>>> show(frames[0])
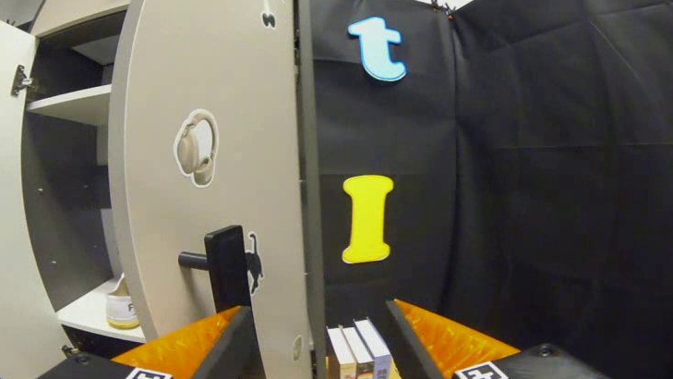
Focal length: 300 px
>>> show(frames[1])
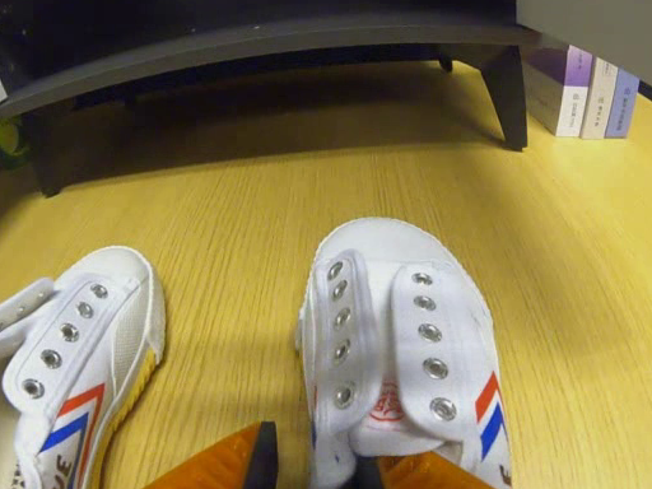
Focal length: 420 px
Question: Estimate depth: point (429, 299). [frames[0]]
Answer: 1080 millimeters.

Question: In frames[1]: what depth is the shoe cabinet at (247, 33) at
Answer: 283 millimeters.

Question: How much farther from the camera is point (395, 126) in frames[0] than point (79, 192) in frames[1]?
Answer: 604 millimeters.

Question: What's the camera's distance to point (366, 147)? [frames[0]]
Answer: 951 millimeters.

